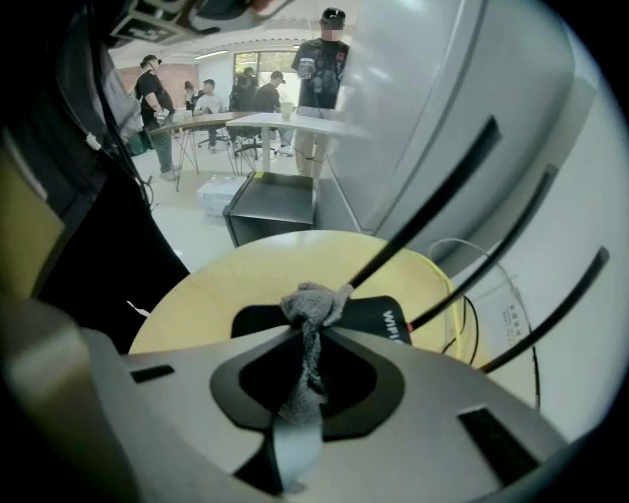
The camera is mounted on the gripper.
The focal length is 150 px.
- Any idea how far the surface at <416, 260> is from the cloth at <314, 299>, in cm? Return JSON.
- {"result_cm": 25.6}
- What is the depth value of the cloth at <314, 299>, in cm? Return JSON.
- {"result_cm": 10.4}
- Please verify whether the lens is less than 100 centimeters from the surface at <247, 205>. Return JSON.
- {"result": true}
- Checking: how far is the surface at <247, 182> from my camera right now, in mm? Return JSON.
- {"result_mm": 734}
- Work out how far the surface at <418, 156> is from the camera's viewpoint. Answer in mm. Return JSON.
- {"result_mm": 201}
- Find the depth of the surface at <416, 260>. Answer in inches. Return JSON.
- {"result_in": 10.4}
